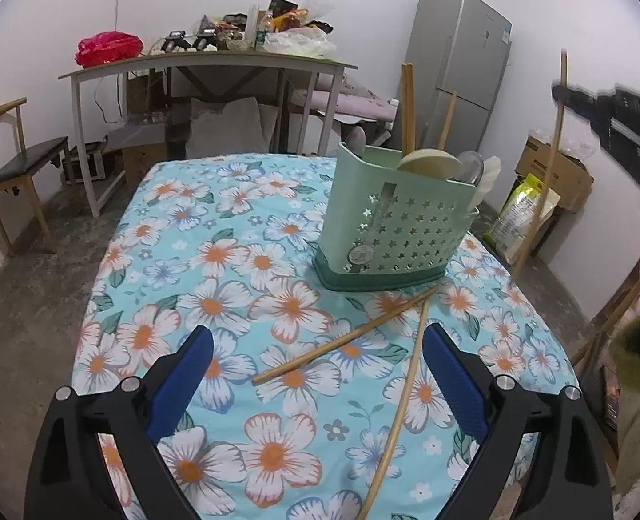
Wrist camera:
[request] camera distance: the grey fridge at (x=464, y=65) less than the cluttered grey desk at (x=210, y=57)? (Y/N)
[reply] N.
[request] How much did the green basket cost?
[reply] I can't tell its price from the photo.
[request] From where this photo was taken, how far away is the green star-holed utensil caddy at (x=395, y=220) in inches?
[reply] The camera is separated from the green star-holed utensil caddy at (x=395, y=220) by 9.6 inches.
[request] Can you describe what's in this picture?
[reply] A gripper reaches toward a table with a blue floral cover, where two thin sticks lie beside a green basket of utensils, with a cluttered desk and a grey fridge behind.
